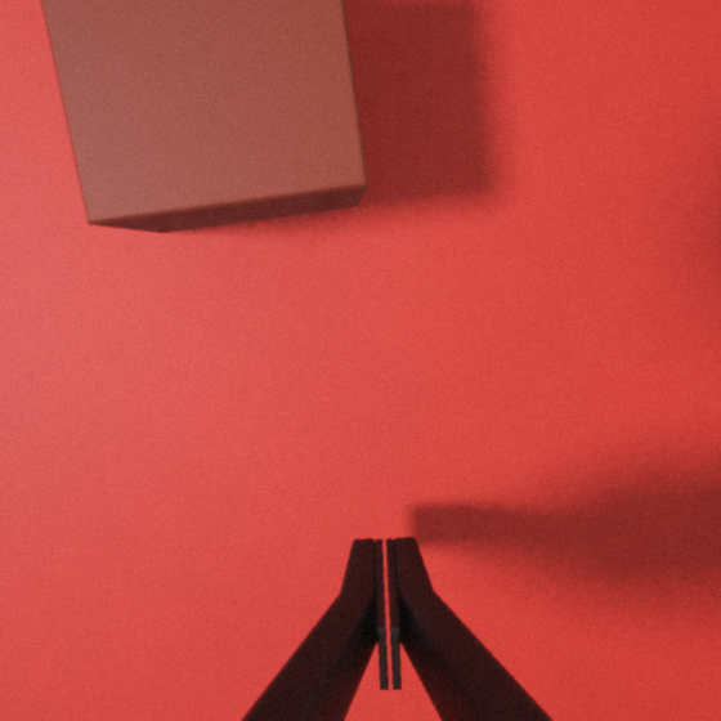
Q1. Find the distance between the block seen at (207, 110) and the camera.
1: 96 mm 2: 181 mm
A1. 1

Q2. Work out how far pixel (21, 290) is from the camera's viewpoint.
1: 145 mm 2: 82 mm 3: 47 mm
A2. 1

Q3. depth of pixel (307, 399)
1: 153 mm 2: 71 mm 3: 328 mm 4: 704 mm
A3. 1

